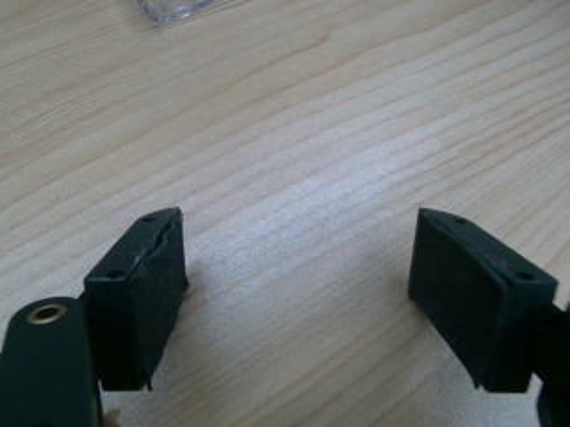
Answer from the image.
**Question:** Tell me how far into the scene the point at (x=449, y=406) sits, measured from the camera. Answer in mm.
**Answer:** 94

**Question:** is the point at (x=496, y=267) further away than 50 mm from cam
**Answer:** yes

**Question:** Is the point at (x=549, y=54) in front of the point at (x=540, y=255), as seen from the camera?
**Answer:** no

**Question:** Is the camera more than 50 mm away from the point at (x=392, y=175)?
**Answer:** yes

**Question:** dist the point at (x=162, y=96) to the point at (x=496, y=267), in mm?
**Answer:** 119

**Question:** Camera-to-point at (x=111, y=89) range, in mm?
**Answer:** 139

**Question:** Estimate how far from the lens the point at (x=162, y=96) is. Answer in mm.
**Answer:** 138

